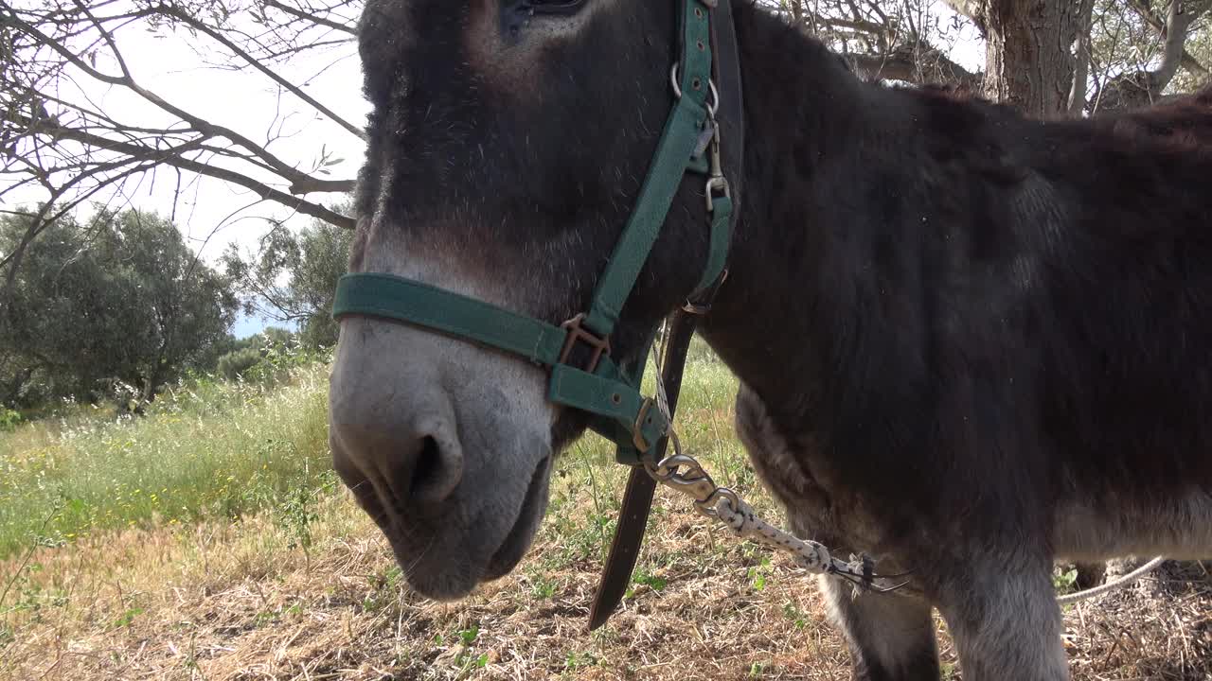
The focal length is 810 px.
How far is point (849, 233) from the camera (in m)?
0.448
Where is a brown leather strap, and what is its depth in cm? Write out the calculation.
Position in the image: (640, 485)
Edges: (597, 628), (688, 313)
Span in the image = √((688 - 597)² + (628 - 313)²) = 328 px
Physical span ≈ 22.0 cm
Depth = focal length · physical span / span in the image = 810 · 22.0 / 328 = 54.3 cm
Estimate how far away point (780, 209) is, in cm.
43.8
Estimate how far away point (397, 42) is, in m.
0.355
